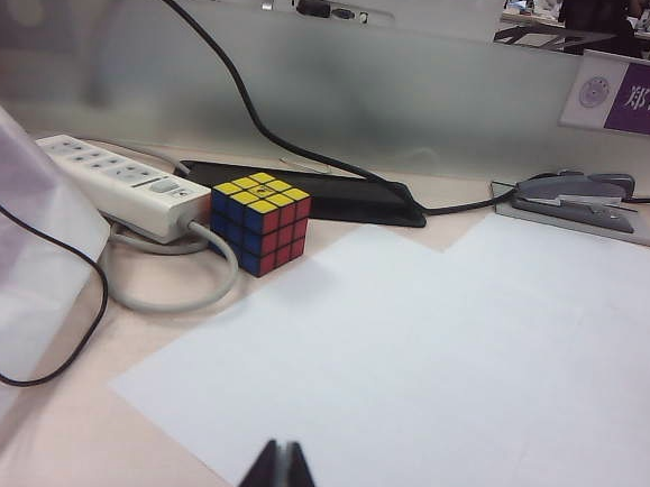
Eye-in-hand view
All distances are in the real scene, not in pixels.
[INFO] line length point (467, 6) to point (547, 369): 20.1 inches
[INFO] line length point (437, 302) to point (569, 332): 4.1 inches
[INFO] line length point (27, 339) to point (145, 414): 3.0 inches
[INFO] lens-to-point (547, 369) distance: 13.9 inches
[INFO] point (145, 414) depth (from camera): 10.9 inches
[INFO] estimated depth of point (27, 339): 11.0 inches
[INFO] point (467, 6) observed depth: 26.4 inches
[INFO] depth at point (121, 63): 21.8 inches
